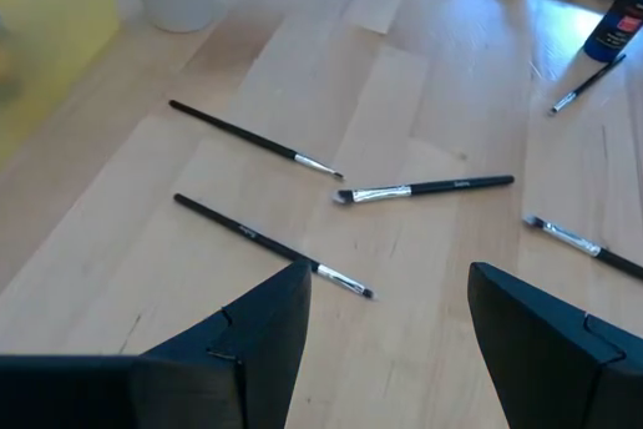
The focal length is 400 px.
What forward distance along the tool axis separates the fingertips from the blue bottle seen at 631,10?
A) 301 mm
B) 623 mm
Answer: A
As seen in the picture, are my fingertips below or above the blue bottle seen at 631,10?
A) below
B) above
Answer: A
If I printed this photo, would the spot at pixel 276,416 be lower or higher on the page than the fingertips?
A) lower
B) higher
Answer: A
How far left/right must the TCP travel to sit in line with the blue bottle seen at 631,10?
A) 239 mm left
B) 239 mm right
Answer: B
